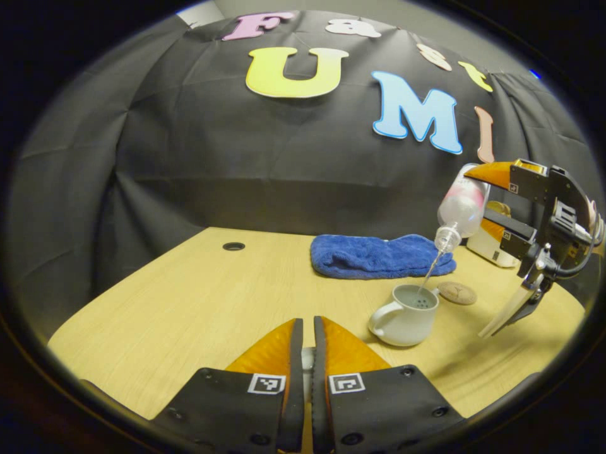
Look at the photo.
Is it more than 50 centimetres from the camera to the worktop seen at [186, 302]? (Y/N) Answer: N
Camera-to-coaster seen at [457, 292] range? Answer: 30.7 centimetres
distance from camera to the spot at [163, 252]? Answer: 62.5 centimetres
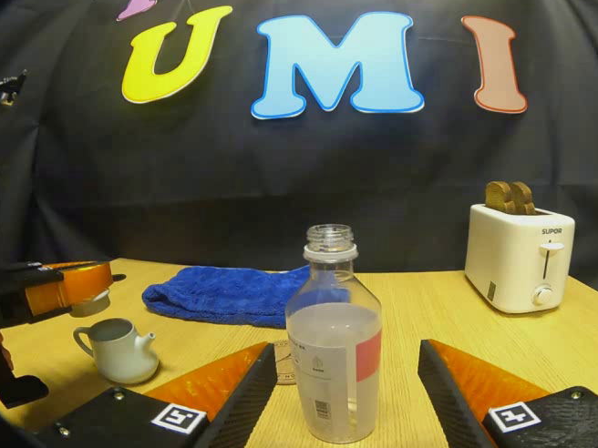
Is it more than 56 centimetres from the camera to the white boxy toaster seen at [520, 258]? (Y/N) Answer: N
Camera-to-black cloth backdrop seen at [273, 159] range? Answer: 60.3 centimetres
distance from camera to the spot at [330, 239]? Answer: 15.7 centimetres
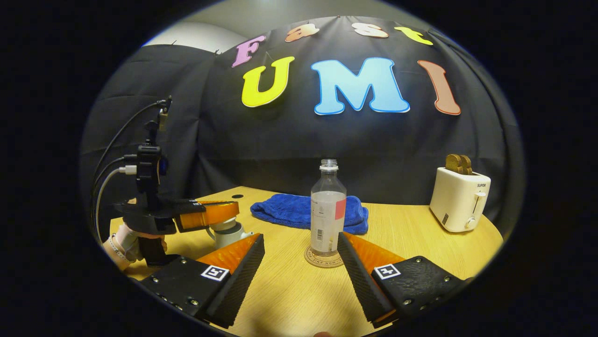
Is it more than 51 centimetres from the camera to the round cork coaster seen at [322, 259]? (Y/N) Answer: N
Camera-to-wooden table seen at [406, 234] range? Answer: 27.4 centimetres
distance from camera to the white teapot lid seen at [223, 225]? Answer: 22.0 centimetres
